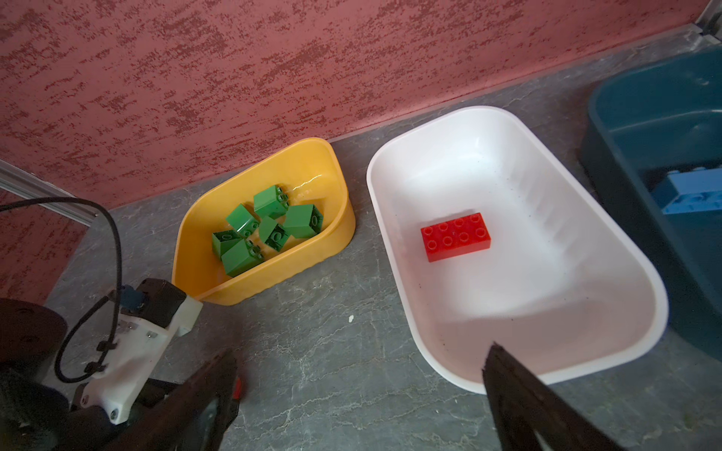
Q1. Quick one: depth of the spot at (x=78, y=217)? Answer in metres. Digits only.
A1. 0.617

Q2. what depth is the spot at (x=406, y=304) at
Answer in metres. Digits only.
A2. 0.205

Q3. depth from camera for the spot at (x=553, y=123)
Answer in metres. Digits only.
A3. 0.311

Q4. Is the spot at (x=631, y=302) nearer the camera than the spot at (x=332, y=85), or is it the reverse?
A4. spot at (x=631, y=302)

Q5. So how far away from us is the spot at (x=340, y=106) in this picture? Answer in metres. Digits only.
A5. 0.424

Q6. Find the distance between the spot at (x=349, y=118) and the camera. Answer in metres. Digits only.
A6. 0.445

